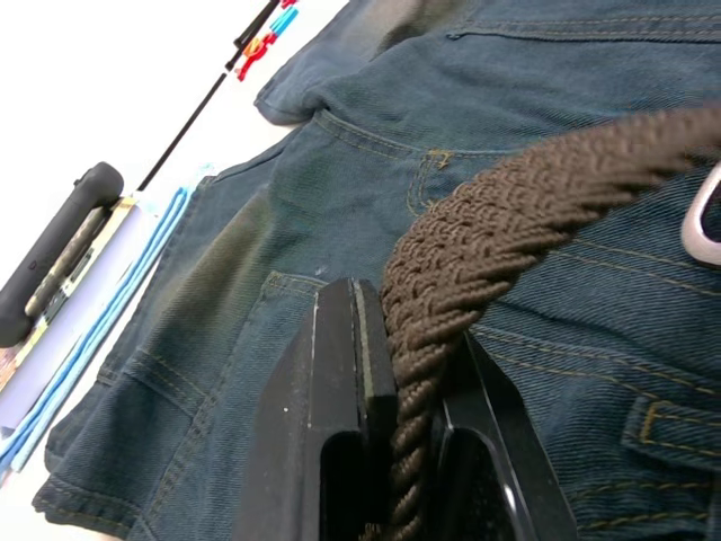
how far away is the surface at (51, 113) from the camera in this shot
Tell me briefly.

In camera coordinates, the surface at (51, 113) has a depth of 20.5 inches.

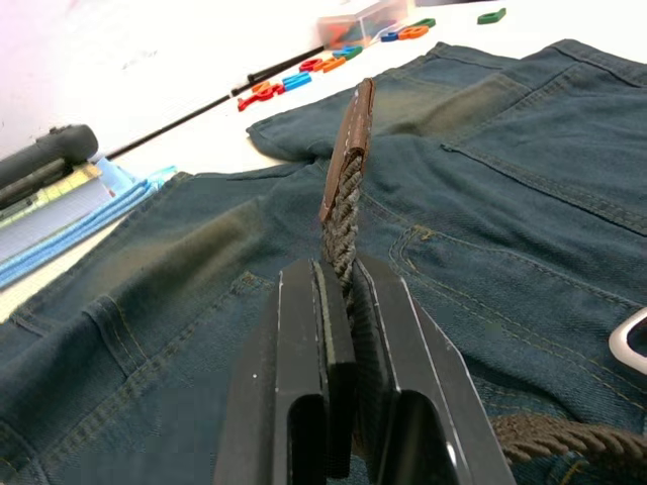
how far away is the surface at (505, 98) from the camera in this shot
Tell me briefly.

In camera coordinates, the surface at (505, 98) has a depth of 13.1 inches.

